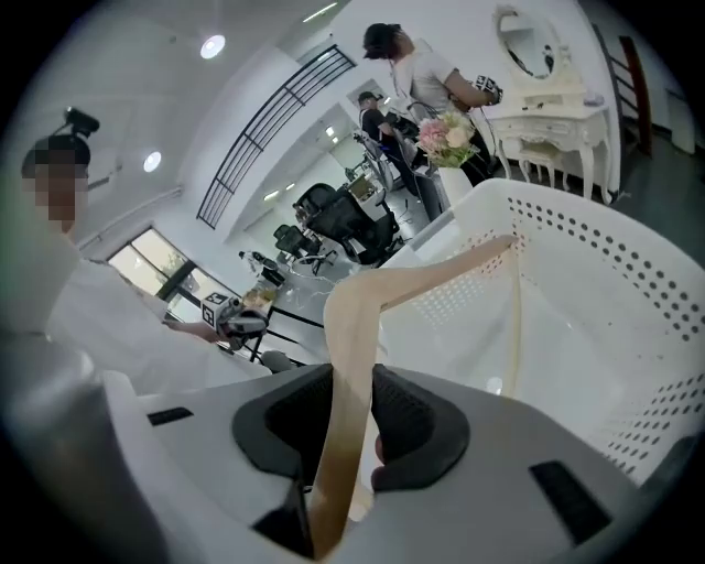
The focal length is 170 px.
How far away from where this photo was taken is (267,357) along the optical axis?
3.013 feet

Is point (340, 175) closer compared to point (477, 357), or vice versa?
point (477, 357)

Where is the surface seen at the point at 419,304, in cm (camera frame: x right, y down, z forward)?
(11.4, 3.6, 27.8)

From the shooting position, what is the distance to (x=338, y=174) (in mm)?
4443

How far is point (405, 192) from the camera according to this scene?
290.9cm

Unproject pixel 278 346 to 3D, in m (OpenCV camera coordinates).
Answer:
(-1.304, 1.079, 2.626)

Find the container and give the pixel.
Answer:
(617,310)

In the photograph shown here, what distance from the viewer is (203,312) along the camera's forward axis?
1.138ft

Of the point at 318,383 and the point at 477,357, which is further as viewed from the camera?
the point at 477,357

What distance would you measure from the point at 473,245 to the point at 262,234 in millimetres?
5823

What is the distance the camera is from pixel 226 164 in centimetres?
328.2

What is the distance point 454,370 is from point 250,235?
6.130 m

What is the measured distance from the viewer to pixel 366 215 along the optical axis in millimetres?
1237

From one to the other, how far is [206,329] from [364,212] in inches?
46.77

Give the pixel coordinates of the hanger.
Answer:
[364, 321]

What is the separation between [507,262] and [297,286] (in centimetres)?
386.6

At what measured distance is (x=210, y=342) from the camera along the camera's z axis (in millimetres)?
382

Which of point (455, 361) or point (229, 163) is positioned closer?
point (455, 361)

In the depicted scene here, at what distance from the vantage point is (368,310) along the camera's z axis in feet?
0.404
